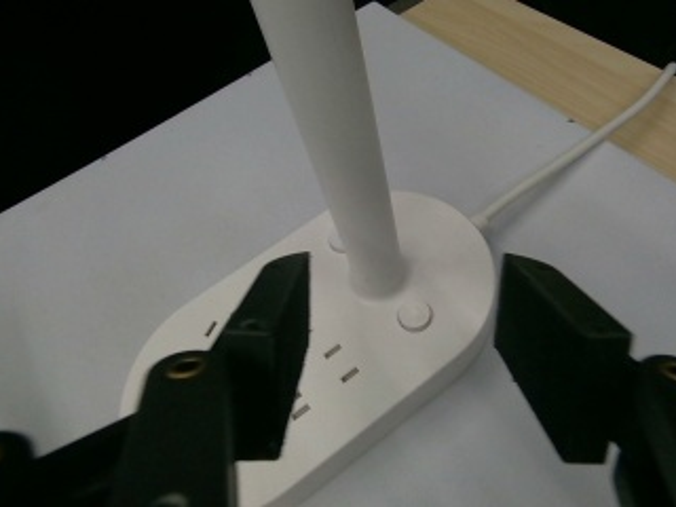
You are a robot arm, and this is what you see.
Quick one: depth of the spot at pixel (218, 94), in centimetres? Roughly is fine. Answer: Approximately 36 cm
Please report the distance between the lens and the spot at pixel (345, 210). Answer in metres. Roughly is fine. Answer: Approximately 0.15 m
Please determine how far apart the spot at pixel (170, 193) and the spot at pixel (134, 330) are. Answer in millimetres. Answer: Approximately 98 mm
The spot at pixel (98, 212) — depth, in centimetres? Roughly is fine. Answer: Approximately 32 cm
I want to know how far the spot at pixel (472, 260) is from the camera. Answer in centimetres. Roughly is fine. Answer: Approximately 20 cm
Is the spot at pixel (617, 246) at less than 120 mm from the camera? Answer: No
